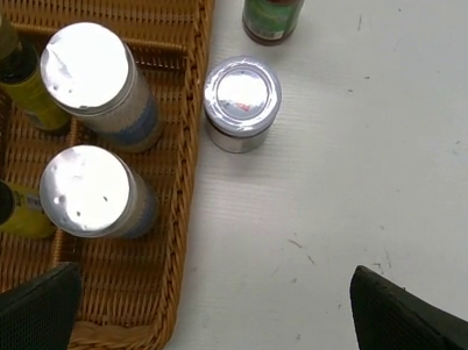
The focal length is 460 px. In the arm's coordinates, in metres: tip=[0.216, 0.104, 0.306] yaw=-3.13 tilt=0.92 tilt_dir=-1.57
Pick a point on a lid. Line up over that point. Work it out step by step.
Lid: pixel (241, 87)
Where the gripper would land: (221, 253)
Error right in the picture ~ 0.014 m
Error up in the picture ~ 0.131 m
Picture right, in the arm's axes = (cos(yaw), sin(yaw)) = (cos(-3.13), sin(-3.13)) = (-1.000, -0.012)
Picture up, in the arm's axes = (-sin(yaw), cos(yaw)) = (0.012, -1.000)
Move = error right * picture right + error up * picture up = 0.014 * (-1.000, -0.012) + 0.131 * (0.012, -1.000) = (-0.012, -0.131) m
New position = tip + move = (0.216, 0.104) + (-0.012, -0.131) = (0.204, -0.027) m
Length of the move = sqrt((-0.012)**2 + (-0.131)**2) = 0.132 m
Lined up to begin with (within 0.02 m)? 0.132 >= 0.02, so no
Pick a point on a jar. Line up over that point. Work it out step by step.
Jar: pixel (91, 76)
Where the gripper would land: (221, 253)
Error right in the picture ~ -0.084 m
Error up in the picture ~ 0.116 m
Picture right, in the arm's axes = (cos(yaw), sin(yaw)) = (cos(-3.13), sin(-3.13)) = (-1.000, -0.012)
Picture up, in the arm's axes = (-sin(yaw), cos(yaw)) = (0.012, -1.000)
Move = error right * picture right + error up * picture up = -0.084 * (-1.000, -0.012) + 0.116 * (0.012, -1.000) = (0.085, -0.115) m
New position = tip + move = (0.216, 0.104) + (0.085, -0.115) = (0.301, -0.011) m
Length of the move = sqrt(0.085**2 + (-0.115)**2) = 0.143 m
Lined up to begin with (within 0.02 m)? 0.143 >= 0.02, so no
